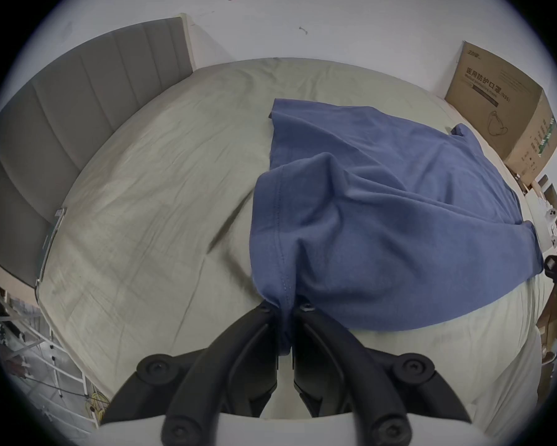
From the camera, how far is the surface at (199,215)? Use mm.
158 millimetres
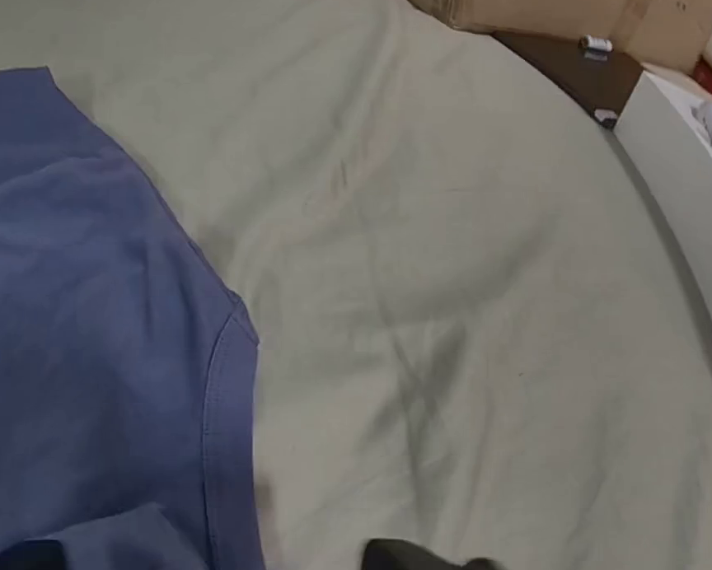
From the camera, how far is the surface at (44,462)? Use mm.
135 millimetres
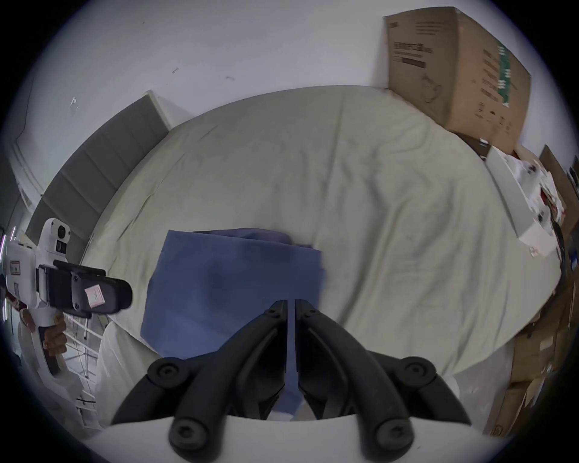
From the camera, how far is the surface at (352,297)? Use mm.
169 millimetres
